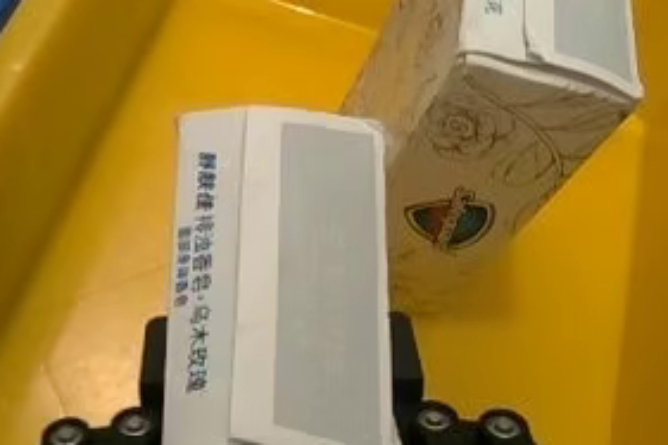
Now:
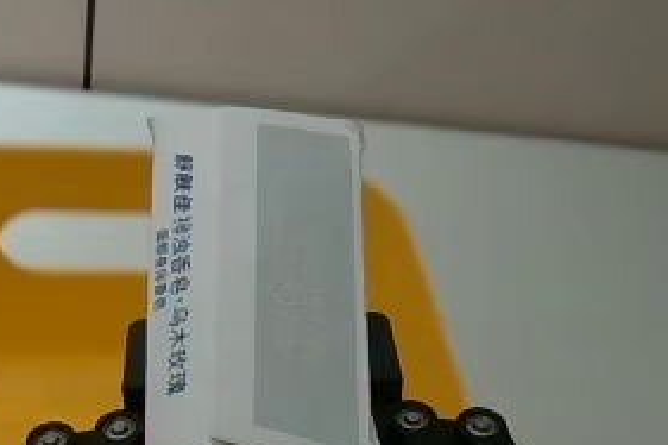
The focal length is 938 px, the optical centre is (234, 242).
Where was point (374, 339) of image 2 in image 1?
on the gripper
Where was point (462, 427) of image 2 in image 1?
on the gripper
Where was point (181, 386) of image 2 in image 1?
moved
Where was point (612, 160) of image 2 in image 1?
out of view
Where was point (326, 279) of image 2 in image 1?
moved
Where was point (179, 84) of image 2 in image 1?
out of view
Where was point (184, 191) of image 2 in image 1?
moved
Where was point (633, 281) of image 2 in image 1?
out of view
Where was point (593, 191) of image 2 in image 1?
out of view
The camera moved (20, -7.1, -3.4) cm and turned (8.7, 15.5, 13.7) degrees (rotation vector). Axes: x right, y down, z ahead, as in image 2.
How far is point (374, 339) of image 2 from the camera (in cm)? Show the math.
Match in image 1: it moves with the camera, so can't triangulate
Depth: about 15.4 cm
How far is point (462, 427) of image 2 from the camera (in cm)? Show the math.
Match in image 1: it moves with the camera, so can't triangulate
Depth: about 14.9 cm
